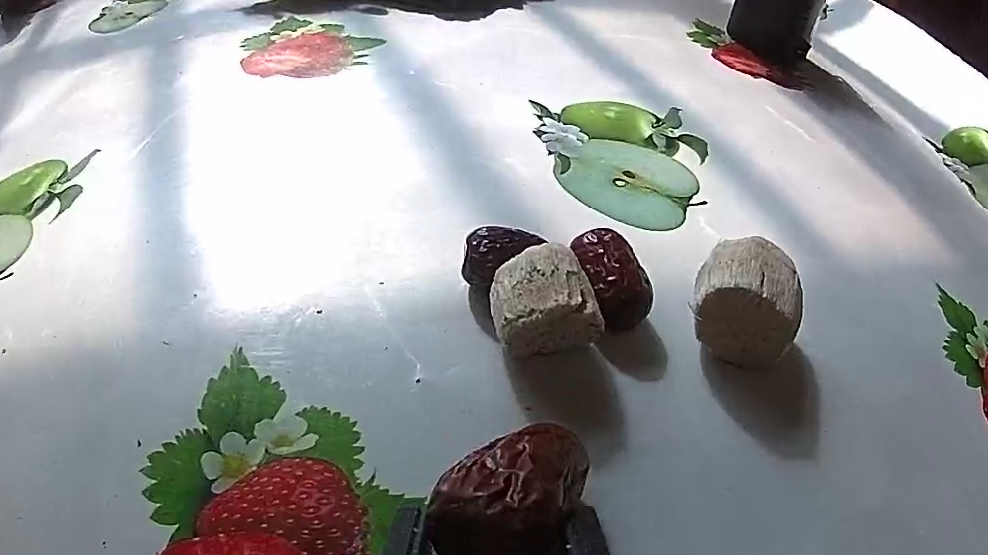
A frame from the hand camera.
The distance between the lens and the red date located at [495, 513] is 11 cm.
The beige chunk located at [545, 308] is at a depth of 15 cm.
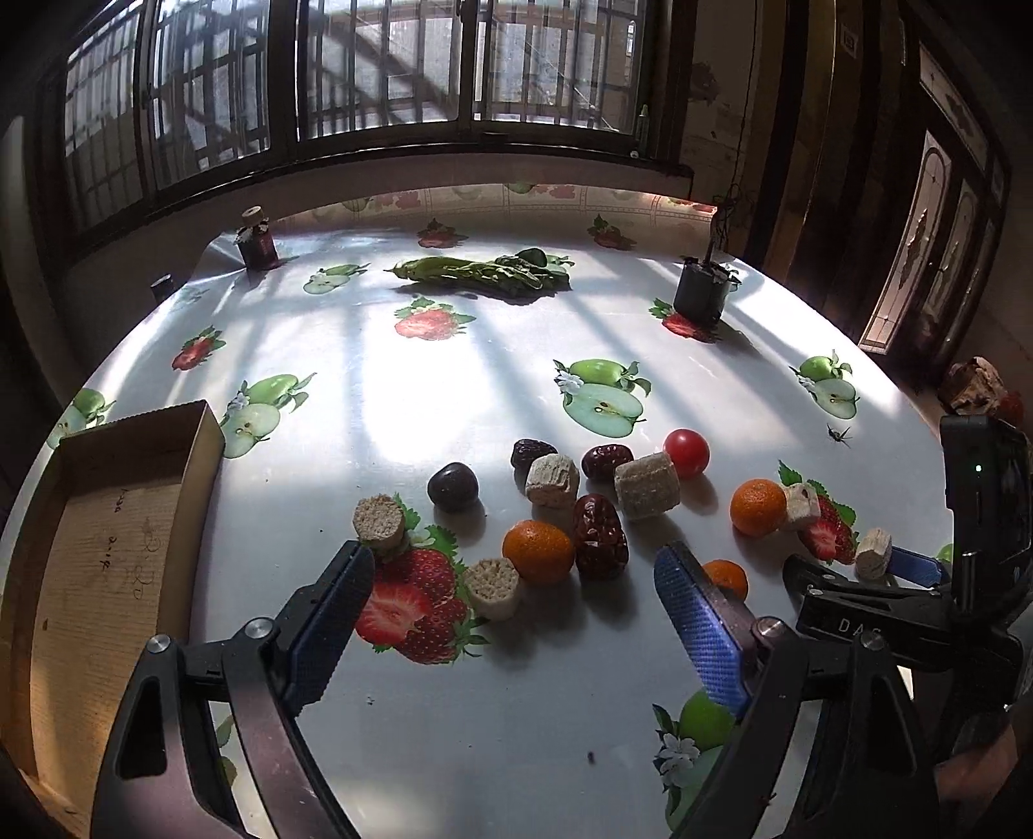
The distance between the lens and the orange located at [540, 548] is 17 cm.
The tan chunk located at [647, 485] is at a depth of 19 cm.
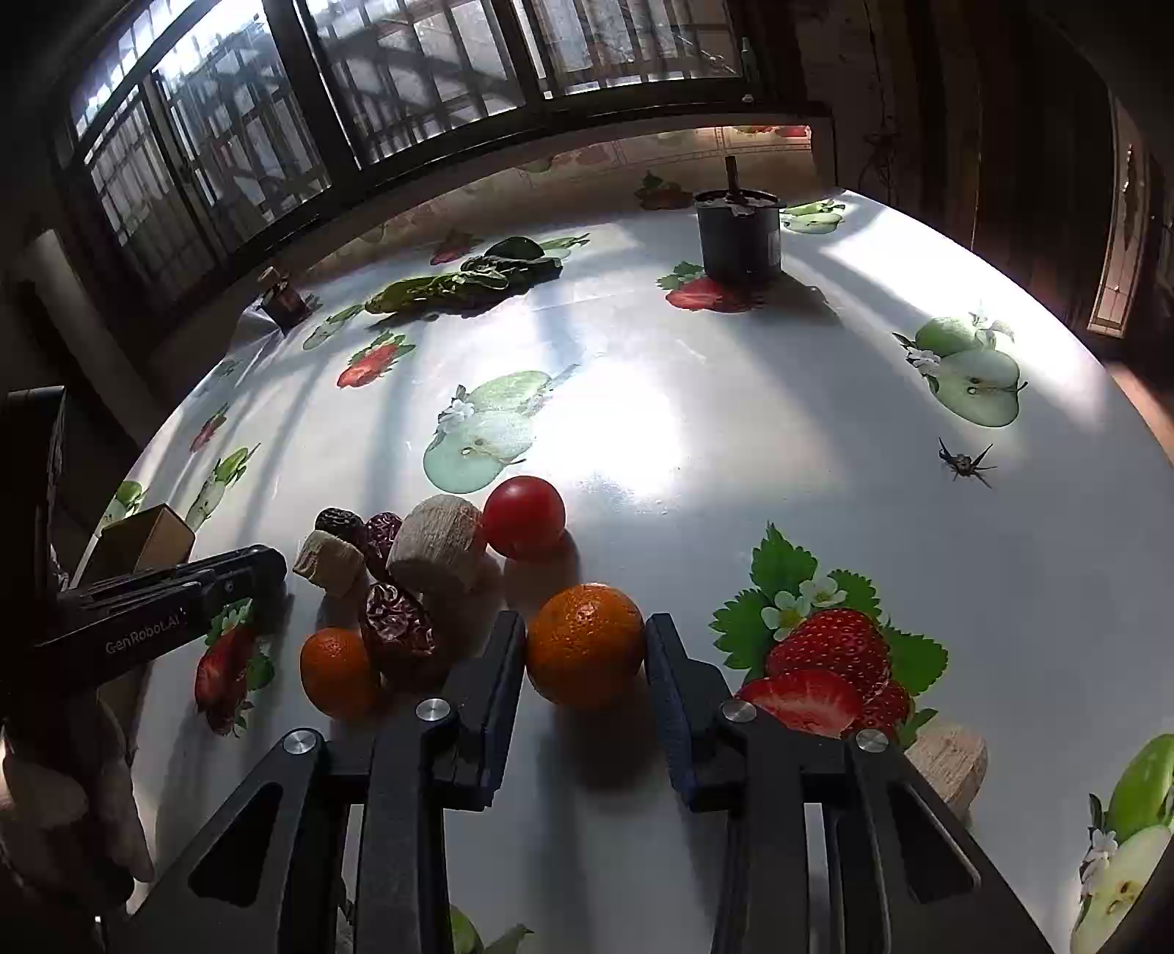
The distance between the lens and the printed strawberry located at [813, 700] is 11 cm.
The red tomato located at [523, 518] is at a depth of 15 cm.
